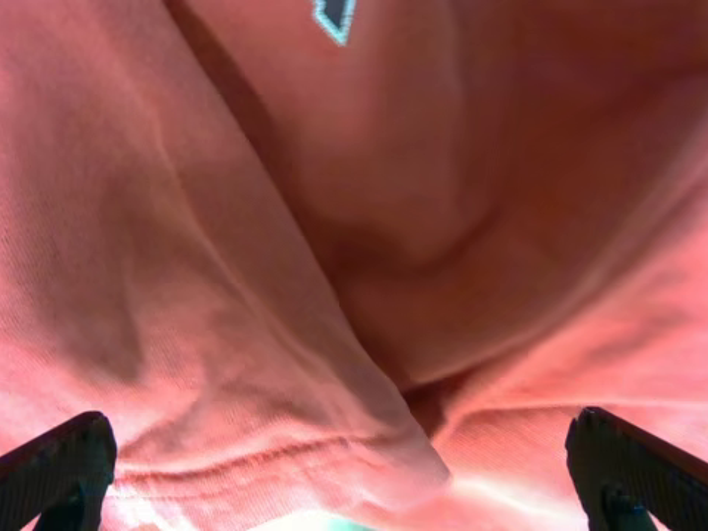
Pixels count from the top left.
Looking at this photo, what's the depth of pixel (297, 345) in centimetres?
I'd say 10.4 cm.
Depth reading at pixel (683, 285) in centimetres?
About 14.0 cm from the camera.
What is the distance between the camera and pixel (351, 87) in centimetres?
That's 11.2 cm.
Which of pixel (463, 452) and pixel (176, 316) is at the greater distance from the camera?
pixel (463, 452)
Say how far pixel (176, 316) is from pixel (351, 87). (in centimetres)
The distance is about 6.6 cm.
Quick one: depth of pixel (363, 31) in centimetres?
I'd say 10.9 cm.
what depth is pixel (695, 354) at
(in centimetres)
About 14.5 cm from the camera.
